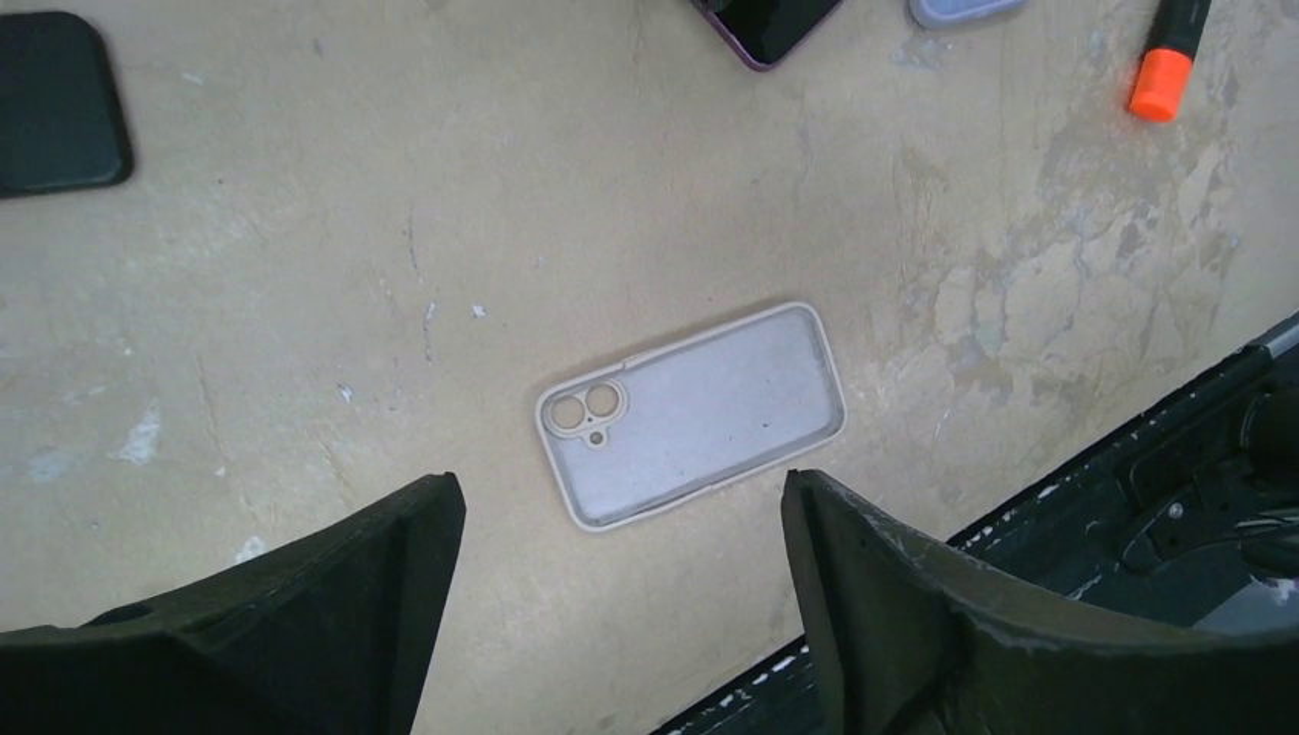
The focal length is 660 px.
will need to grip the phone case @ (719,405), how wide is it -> 75 millimeters.
